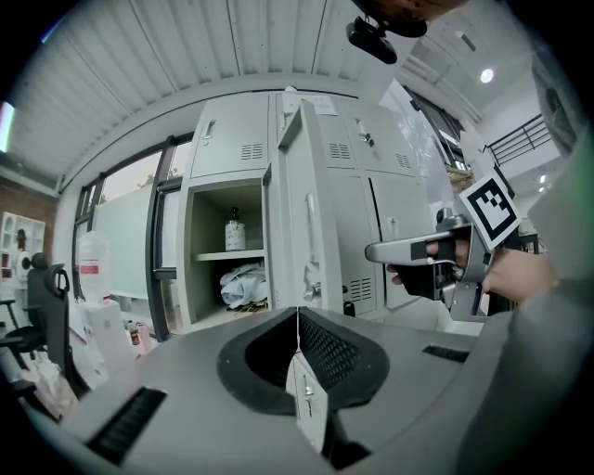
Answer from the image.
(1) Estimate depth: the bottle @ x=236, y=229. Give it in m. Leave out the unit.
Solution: 0.471
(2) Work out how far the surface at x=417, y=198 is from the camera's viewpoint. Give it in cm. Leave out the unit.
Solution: 43.5
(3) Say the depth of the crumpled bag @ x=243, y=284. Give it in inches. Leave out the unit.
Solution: 17.6
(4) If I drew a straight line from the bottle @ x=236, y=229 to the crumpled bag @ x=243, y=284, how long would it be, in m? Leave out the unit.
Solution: 0.192
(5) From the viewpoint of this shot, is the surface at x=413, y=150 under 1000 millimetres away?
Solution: yes
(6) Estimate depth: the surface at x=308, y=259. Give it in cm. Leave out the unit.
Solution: 18.5
